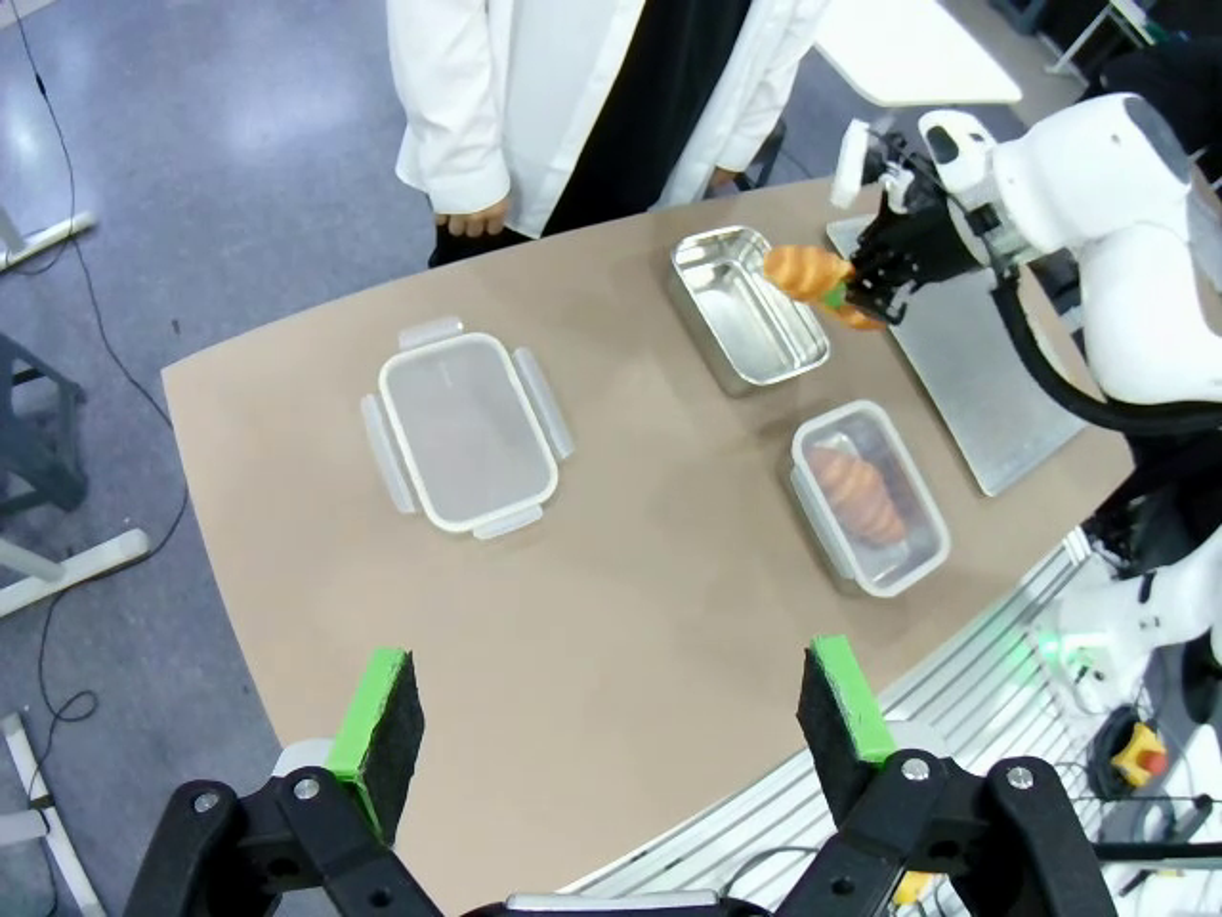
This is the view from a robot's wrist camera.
**Question:** Tell me if the lid near x=468, y=434 would slide into a 8 centimeters opening without touching the sides. Answer yes or no.
**Answer:** No

**Question:** What's the distance from my viewpoint to the croissant near x=854, y=488 (centimeters)? No need to be exact. Just the number.
**Answer:** 68

